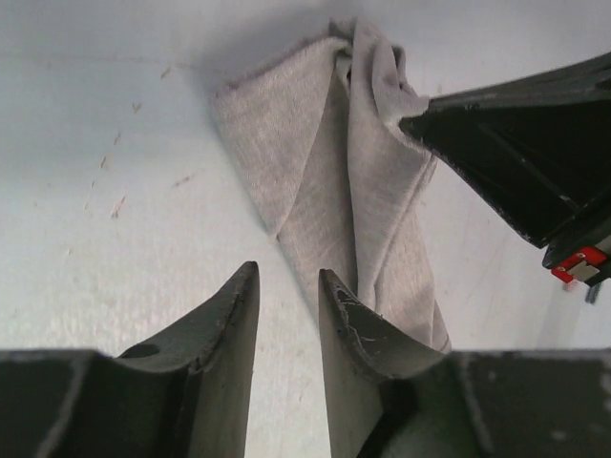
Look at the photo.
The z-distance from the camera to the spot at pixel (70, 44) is 5.9 inches.
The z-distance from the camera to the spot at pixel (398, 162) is 8.3 inches.
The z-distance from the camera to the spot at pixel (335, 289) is 4.6 inches.
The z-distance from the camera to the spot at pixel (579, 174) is 6.0 inches.
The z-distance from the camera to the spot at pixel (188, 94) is 7.1 inches.
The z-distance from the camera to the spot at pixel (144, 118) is 6.8 inches.
